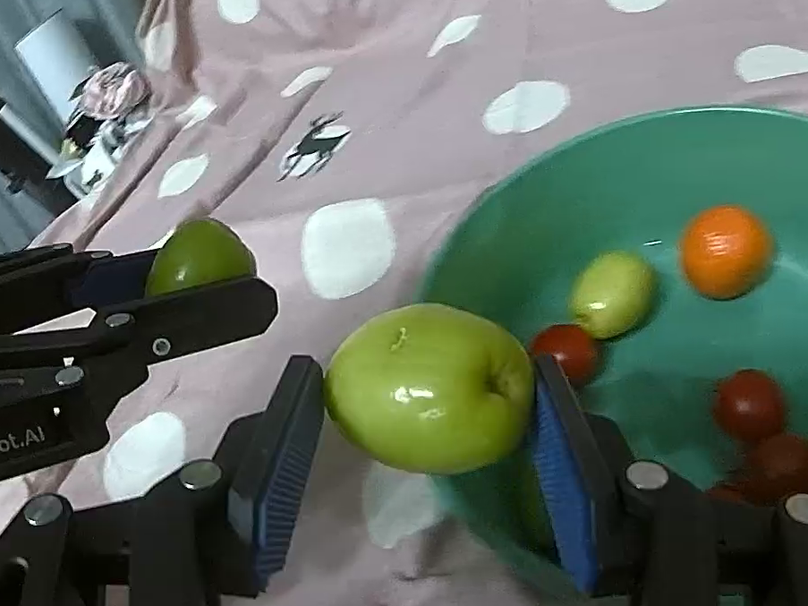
> How far should the jaws open to grab the green apple @ (427, 388)? Measure in centimetres.
4.2 cm, roughly.
> Which lies at a shorter distance from the camera: the green apple @ (427, 388) or the fruit @ (611, 295)?
The nearer one is the green apple.
> Could you estimate how far the orange is from the camera? Measure in centimetres.
About 21.5 cm.
